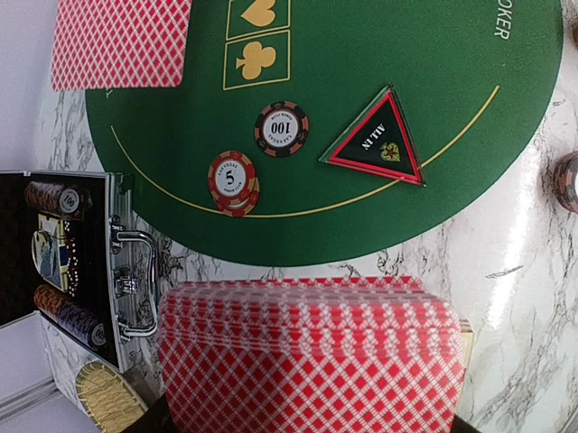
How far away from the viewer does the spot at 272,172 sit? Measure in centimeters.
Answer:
21.3
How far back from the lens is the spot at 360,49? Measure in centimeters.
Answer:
18.3
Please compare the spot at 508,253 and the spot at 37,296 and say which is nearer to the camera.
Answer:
spot at 508,253
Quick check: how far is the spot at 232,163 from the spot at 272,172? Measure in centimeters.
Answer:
3.1
